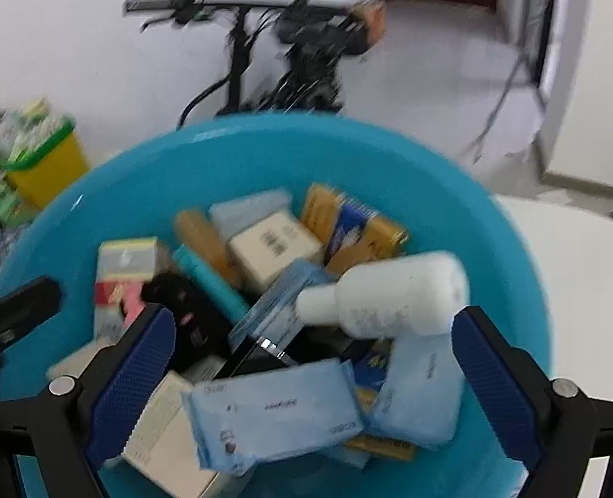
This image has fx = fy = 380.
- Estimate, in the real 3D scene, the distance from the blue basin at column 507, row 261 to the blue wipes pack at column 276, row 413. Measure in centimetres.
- ~14.1 centimetres
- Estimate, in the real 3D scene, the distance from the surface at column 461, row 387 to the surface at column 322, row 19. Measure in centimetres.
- ~77.3 centimetres
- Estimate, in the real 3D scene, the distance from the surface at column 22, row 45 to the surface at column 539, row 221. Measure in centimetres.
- ~93.4 centimetres
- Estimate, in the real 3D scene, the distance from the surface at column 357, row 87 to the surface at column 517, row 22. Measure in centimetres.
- ~162.9 centimetres
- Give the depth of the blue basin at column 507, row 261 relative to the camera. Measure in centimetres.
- It's 18.2 centimetres away.
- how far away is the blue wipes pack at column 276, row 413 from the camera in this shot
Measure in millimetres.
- Somewhere near 161 millimetres.
